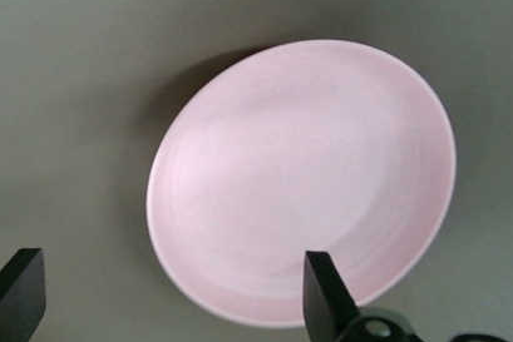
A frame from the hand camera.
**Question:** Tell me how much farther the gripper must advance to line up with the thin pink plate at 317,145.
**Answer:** Approximately 0.157 m.

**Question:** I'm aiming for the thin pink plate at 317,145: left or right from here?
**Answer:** Right.

